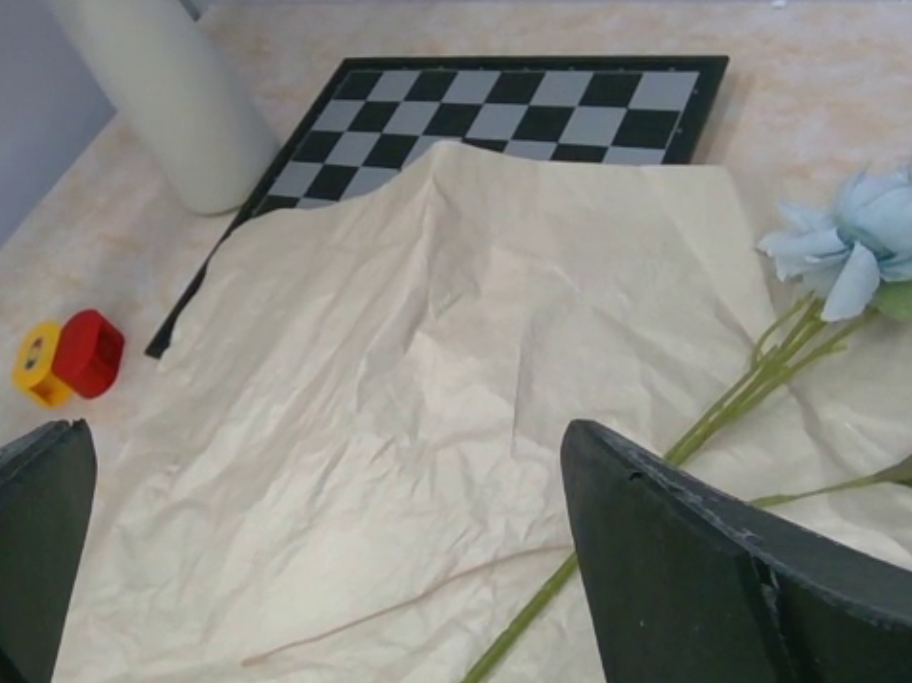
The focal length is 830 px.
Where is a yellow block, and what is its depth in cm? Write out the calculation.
Location: (41, 385)
Edge pixels: (32, 330), (46, 406)
Size in pixels = sqrt((46 - 32)^2 + (406 - 330)^2) = 77 px
True size: about 6.2 cm
Distance from the camera = focal length * true size / size in pixels = 830 * 6.2 / 77 = 66.8 cm
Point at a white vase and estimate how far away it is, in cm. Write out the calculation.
Location: (165, 77)
Edge pixels: (120, 114), (213, 48)
Size in pixels = sqrt((213 - 120)^2 + (114 - 48)^2) = 114 px
True size: about 8.6 cm
Distance from the camera = focal length * true size / size in pixels = 830 * 8.6 / 114 = 62.6 cm
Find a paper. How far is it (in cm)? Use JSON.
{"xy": [501, 299], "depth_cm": 46.8}
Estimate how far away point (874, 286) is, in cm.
36.2
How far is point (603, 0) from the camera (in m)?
0.656
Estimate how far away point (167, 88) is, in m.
0.600
